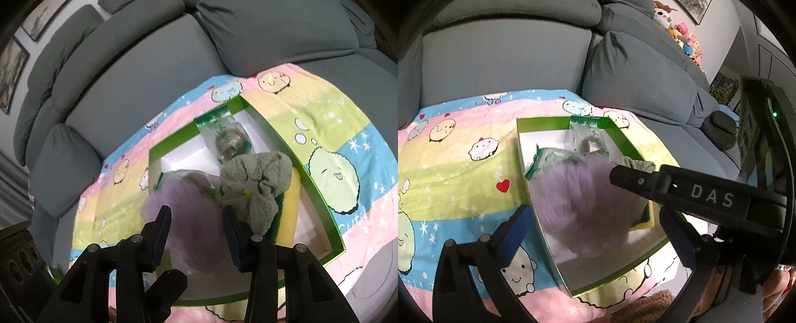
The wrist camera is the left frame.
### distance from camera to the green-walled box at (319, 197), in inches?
Roughly 4.3 in from the viewpoint.

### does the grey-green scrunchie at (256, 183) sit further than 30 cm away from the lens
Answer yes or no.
no

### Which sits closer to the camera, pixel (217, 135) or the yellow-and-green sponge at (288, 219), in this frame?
It looks like the yellow-and-green sponge at (288, 219) is nearer.

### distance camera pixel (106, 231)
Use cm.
Roughly 35.8 cm from the viewpoint.

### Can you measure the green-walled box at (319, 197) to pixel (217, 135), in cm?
About 16.8 cm.

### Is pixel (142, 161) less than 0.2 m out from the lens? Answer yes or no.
no

